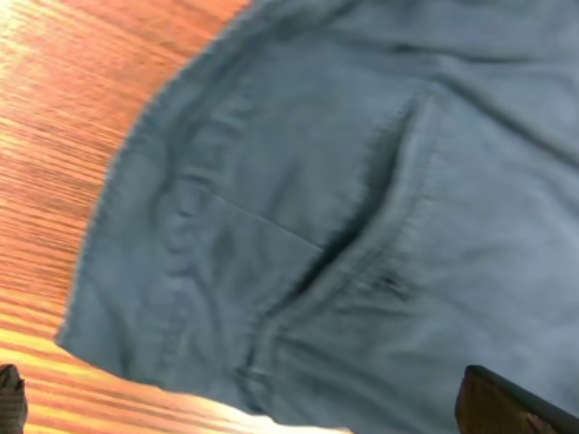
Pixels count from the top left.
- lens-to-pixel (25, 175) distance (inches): 5.6
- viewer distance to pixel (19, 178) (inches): 5.6
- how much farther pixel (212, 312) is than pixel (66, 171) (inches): 1.4
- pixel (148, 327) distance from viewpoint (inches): 6.9
